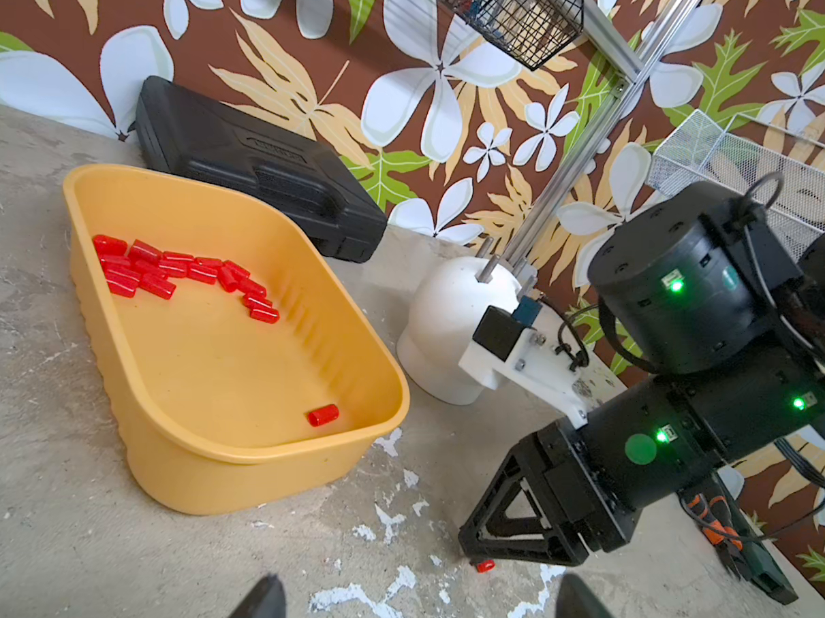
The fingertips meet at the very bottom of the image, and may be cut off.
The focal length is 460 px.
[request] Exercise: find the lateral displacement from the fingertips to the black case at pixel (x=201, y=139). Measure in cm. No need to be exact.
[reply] 21 to the left
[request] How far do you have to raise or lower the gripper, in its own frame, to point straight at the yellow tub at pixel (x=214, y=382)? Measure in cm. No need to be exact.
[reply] 7 down
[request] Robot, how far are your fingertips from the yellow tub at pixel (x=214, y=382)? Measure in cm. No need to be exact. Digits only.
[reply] 25
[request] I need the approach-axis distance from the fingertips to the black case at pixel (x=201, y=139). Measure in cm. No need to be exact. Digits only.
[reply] 39
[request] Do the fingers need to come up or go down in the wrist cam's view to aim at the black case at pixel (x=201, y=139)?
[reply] up
